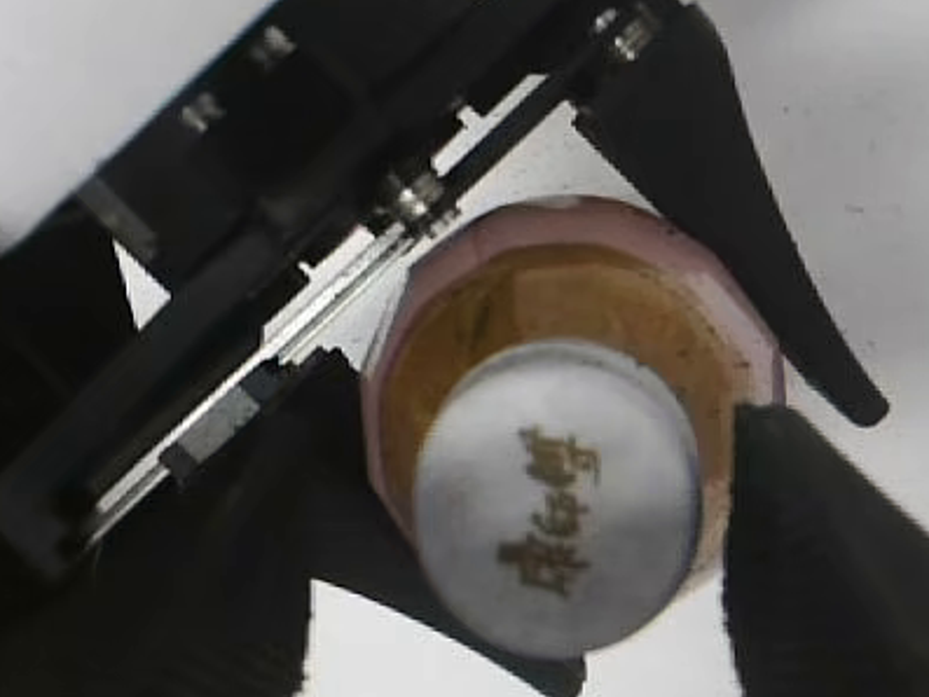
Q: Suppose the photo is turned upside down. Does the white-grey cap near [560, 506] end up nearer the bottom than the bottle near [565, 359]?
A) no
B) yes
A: A
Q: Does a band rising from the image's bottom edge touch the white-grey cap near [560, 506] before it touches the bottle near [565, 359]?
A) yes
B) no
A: A
